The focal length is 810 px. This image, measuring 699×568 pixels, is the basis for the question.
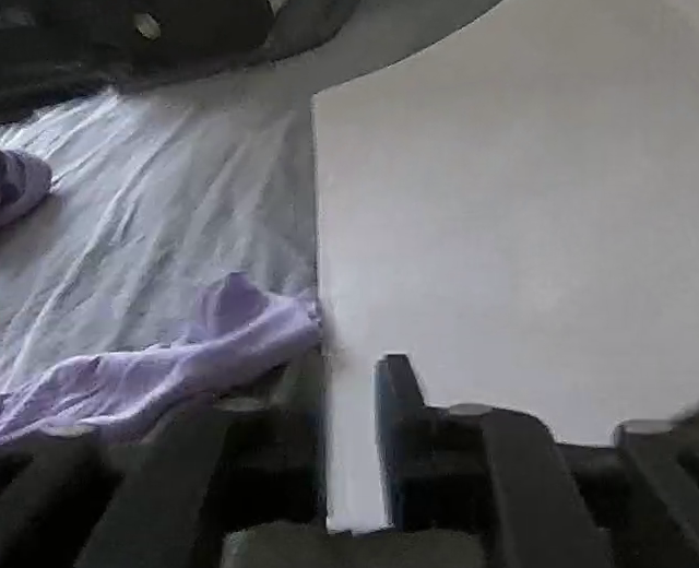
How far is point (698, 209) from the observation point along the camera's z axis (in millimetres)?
222

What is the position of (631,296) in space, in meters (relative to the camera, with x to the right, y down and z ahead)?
(0.077, 0.005, 0.213)

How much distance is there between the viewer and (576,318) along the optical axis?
218mm

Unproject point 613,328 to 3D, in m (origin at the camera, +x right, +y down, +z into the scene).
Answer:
(0.070, 0.013, 0.210)

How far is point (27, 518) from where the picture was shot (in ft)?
0.240

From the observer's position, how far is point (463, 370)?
22.5 cm

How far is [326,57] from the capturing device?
436 mm

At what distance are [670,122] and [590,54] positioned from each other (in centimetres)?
6.1

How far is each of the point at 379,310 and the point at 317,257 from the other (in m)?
0.048

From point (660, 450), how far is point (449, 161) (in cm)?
22.0

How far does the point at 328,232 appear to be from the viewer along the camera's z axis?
0.997ft

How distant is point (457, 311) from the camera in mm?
243

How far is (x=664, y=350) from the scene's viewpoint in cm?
19.7

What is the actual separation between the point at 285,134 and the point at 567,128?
154 mm

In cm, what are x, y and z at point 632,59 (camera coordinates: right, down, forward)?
(10.6, -8.1, 28.1)

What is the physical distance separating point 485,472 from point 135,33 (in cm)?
11.6

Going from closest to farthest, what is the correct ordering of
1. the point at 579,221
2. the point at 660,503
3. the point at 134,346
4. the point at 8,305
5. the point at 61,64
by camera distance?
the point at 660,503, the point at 61,64, the point at 579,221, the point at 134,346, the point at 8,305

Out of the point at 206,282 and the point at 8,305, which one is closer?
the point at 206,282

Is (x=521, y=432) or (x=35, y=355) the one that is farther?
(x=35, y=355)

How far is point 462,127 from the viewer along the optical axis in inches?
12.04

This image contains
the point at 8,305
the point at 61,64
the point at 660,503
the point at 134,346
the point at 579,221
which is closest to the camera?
the point at 660,503

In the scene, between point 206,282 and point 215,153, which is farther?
point 215,153

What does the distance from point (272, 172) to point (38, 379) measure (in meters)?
0.139
